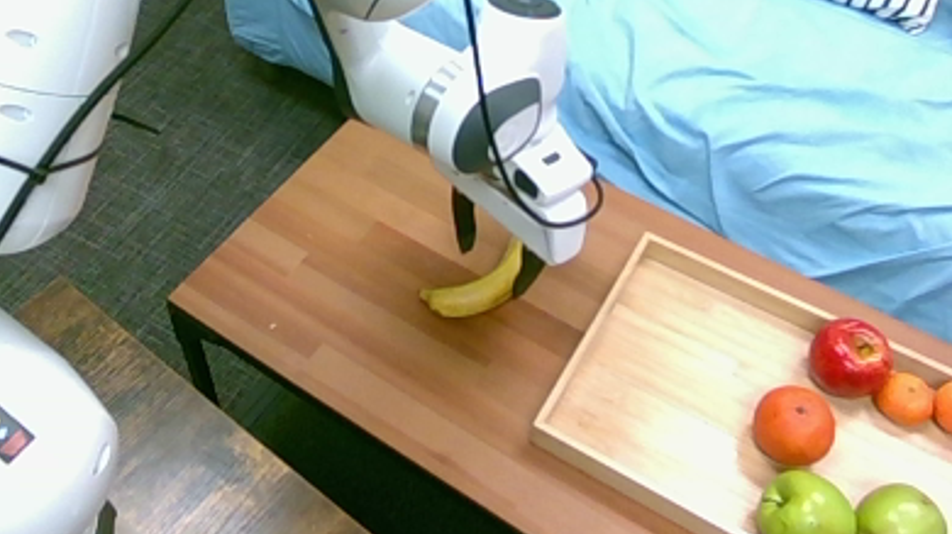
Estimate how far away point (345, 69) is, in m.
0.876
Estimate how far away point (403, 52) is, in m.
0.878
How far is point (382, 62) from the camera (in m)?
0.875
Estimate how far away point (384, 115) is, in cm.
88.0
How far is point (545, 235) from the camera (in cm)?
96.7
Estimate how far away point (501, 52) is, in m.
0.854
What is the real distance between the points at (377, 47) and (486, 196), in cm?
24.5
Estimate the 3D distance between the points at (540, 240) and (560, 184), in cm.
7.7
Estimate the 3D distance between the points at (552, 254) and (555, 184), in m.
0.082
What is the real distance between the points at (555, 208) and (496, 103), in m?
0.159
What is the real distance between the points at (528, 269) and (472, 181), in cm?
10.9
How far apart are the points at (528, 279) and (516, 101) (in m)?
0.279
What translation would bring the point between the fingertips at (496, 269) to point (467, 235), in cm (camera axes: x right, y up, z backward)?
-3.3, 3.8, -0.3
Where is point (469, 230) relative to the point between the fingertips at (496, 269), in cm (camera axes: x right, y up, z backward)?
-3.0, 4.4, 0.0
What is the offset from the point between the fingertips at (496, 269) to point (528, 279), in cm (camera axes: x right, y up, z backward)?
2.7, -0.4, 5.5
